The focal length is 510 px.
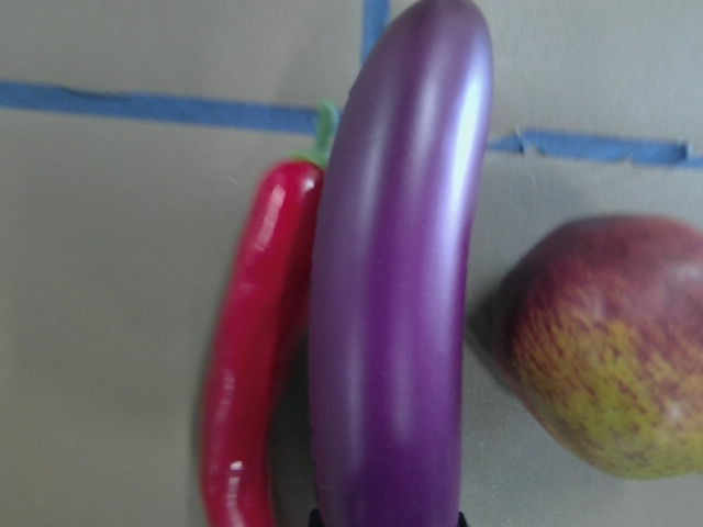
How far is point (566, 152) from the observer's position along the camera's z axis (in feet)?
0.651

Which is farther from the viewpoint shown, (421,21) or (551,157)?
(551,157)

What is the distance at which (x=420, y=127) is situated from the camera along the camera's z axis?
109 millimetres

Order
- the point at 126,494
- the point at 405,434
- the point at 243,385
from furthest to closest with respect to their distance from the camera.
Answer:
the point at 126,494 → the point at 243,385 → the point at 405,434

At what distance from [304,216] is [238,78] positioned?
0.065 metres

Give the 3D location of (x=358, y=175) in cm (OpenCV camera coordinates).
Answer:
(0.2, -2.0, 11.1)

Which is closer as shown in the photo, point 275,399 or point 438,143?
point 438,143

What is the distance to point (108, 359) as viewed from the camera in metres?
0.188

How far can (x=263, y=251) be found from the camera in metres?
0.166

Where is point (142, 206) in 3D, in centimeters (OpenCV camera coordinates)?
(-7.7, -2.2, 18.9)

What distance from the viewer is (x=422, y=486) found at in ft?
0.366

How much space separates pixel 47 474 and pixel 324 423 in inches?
5.23

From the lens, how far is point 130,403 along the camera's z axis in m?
0.188

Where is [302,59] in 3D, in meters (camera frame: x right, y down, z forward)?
(-0.018, -0.078, 0.193)

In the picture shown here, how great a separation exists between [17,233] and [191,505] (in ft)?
0.391

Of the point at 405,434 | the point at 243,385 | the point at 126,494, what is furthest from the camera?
the point at 126,494

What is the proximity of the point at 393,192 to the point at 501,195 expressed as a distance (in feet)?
0.338

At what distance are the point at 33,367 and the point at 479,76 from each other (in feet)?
0.591

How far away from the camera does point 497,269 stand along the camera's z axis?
0.197 metres

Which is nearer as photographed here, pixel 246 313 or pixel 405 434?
pixel 405 434

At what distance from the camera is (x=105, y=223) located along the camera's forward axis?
7.40 inches

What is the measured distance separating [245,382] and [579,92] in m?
0.166

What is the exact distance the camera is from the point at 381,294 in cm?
10.7
